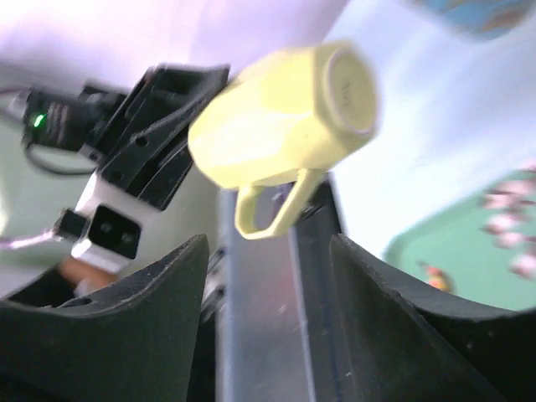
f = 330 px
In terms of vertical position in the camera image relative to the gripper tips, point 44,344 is further down.
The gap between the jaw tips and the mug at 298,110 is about 0.066 m.
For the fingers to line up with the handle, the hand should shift 0.024 m to the right.
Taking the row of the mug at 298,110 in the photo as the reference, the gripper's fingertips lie below it.
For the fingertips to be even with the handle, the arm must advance 0.050 m.
